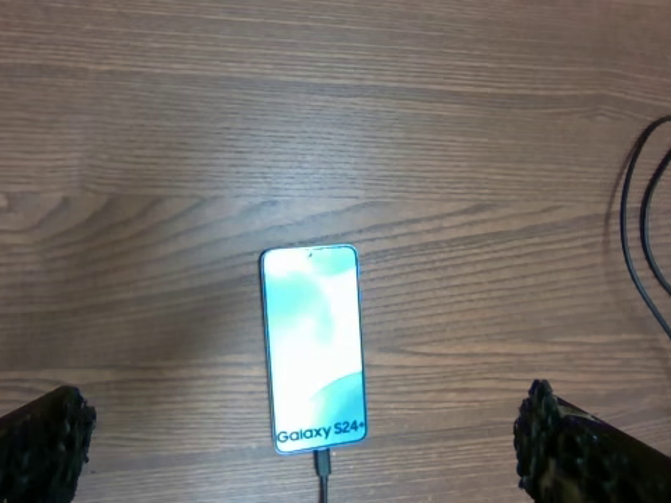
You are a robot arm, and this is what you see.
**What distance lies between the phone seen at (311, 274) and the tips of the gripper? [millimeters]**
253 millimetres

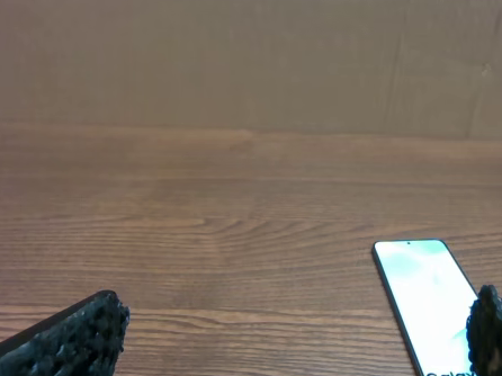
**What distance lies between the phone and the tips of the gripper? [millimeters]**
252 millimetres

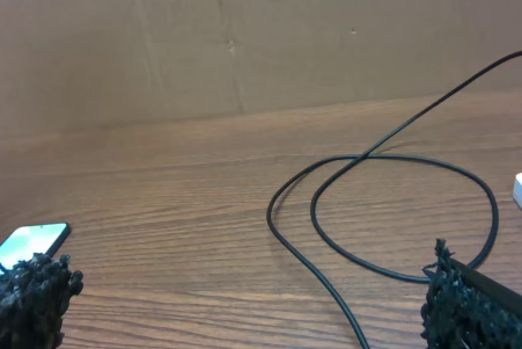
**What distance lies between the phone and the tips of the gripper? [millimeters]**
424 millimetres

